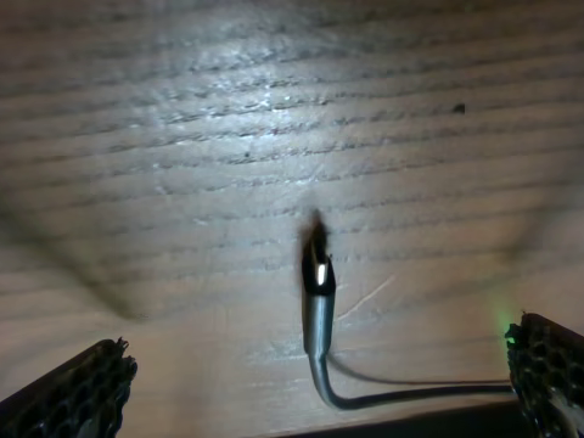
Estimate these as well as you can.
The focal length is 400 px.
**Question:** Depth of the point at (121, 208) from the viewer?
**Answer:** Estimated at 6.9cm.

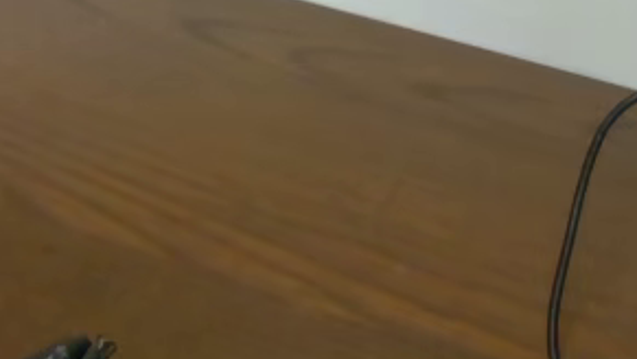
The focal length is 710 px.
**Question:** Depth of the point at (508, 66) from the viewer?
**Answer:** Estimated at 57.8cm.

